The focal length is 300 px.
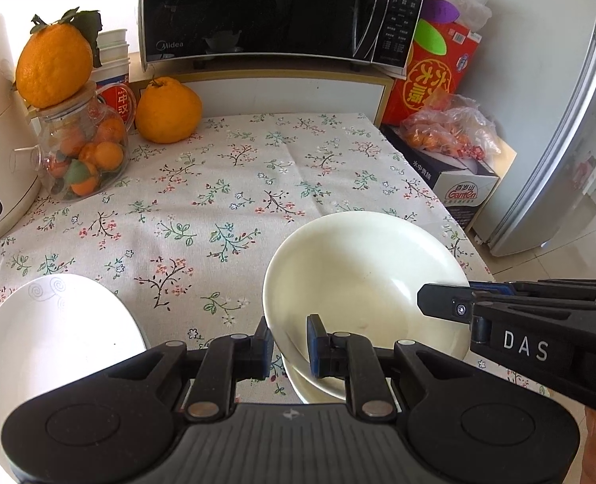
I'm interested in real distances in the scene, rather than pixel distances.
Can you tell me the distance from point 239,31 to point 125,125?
210 mm

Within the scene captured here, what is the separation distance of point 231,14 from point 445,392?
1.525ft

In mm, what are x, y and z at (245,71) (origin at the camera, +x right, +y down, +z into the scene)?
(-87, -290, 435)

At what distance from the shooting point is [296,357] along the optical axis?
125mm

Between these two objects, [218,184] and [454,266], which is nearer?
[454,266]

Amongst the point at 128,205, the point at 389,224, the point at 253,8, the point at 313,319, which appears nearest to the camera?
the point at 313,319

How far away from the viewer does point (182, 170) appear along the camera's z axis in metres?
0.35

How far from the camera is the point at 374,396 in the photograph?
6.3 cm

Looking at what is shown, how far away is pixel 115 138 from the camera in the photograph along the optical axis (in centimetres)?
30.3

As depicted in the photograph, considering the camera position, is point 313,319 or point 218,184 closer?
point 313,319

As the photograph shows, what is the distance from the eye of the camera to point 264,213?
12.40 inches

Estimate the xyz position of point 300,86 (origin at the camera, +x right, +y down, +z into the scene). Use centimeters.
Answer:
(0.7, -28.4, 48.4)

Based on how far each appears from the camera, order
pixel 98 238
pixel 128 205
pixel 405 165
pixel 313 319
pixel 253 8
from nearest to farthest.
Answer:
pixel 313 319 < pixel 98 238 < pixel 128 205 < pixel 253 8 < pixel 405 165

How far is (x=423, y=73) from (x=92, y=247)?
2.556 feet

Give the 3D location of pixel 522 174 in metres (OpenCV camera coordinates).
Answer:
(0.605, -0.189, 0.610)

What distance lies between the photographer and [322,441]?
4.9 cm

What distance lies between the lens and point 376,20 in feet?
1.22

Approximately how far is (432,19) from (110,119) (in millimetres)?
573

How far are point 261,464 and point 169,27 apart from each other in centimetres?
46.1

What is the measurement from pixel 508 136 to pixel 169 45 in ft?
2.67

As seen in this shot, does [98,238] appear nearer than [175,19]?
Yes

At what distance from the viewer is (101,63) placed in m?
0.28

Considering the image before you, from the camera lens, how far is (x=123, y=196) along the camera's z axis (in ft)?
0.98
